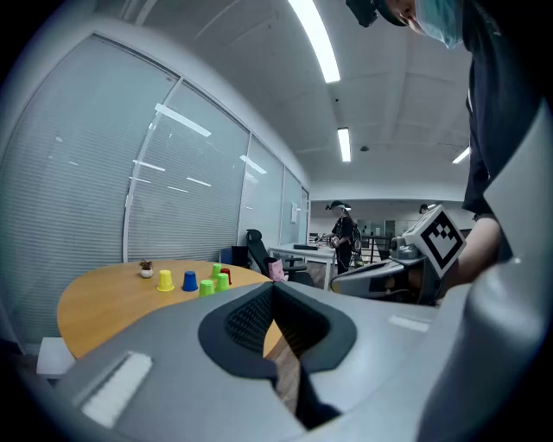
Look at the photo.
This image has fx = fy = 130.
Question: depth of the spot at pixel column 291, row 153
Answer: Approx. 2.97 m

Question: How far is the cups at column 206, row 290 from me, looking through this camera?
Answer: Approx. 0.41 m

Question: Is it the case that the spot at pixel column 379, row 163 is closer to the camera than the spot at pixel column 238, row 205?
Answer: Nope

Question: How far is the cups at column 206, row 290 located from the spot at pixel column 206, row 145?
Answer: Approx. 1.29 m

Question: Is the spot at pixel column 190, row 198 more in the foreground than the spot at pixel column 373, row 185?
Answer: Yep

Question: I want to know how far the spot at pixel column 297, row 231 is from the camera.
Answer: Approx. 3.38 m

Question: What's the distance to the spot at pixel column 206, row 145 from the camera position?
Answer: Approx. 1.11 m

